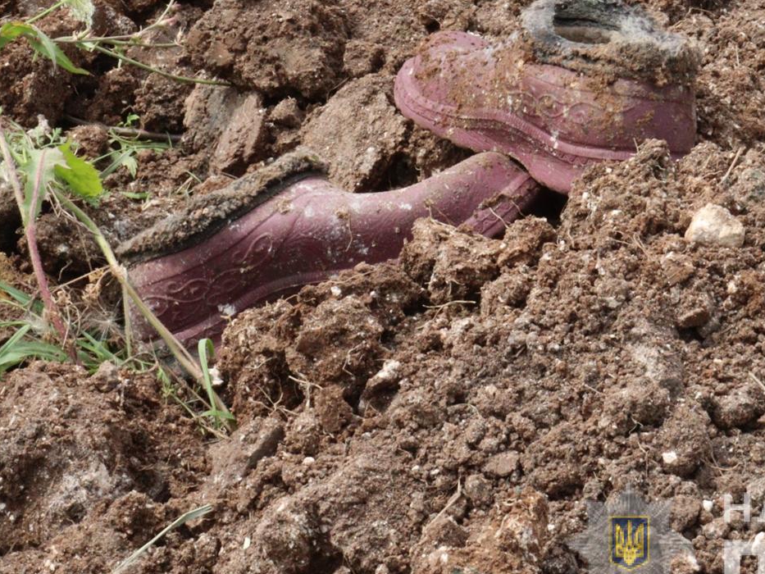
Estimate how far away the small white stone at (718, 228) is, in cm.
212.5
